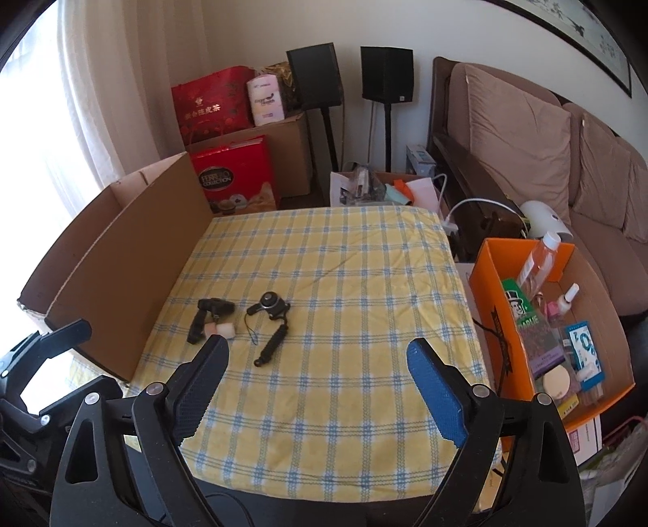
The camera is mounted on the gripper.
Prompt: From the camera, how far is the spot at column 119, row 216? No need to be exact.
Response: The camera is 22 centimetres from the spot at column 119, row 216.

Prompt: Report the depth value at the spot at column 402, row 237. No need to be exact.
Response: Somewhere near 35 centimetres.

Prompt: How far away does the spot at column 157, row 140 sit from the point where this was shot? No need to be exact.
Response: That's 57 centimetres.

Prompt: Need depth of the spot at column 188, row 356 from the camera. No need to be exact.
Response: It's about 25 centimetres away.

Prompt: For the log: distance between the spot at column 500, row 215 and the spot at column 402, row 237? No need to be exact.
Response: About 25 centimetres, straight-line.

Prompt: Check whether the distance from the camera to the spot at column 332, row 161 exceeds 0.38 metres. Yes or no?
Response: yes

